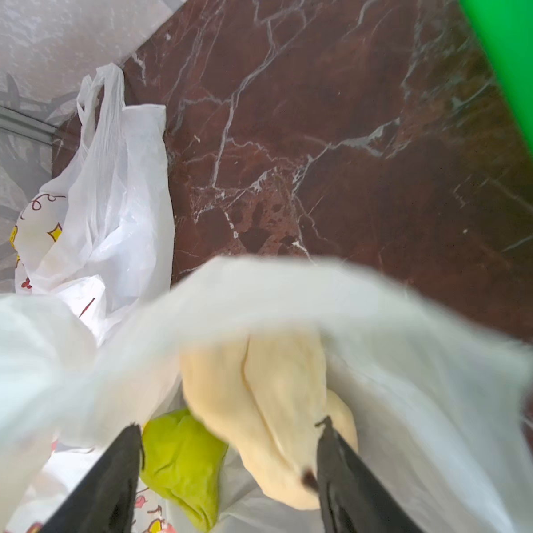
camera range to the white bag @ (x=104, y=206) - 35.0 centimeters
the white bag @ (x=104, y=206) lateral offset - 14.5 centimeters left
